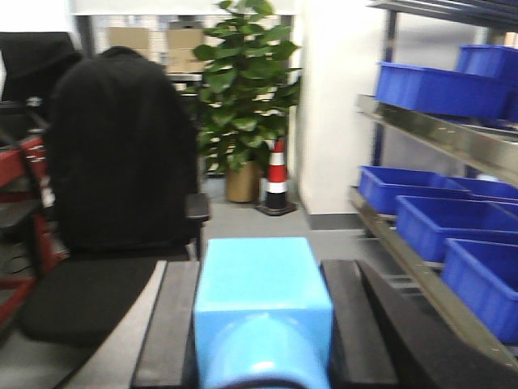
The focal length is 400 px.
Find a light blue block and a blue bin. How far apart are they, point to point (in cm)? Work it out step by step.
Light blue block: at (263, 307), depth ~ 8.5 cm
Blue bin: at (481, 269), depth ~ 119.6 cm
Gap in the image plane ~ 69.5 cm
Depth gap = 119.6 - 8.5 = 111.1 cm
Distance = sqrt(gap in the image plane**2 + depth gap**2) = sqrt(69.5**2 + 111.1**2) = 131.0 cm
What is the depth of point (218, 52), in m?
2.560
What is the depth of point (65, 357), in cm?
145.7
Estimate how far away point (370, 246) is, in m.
2.320
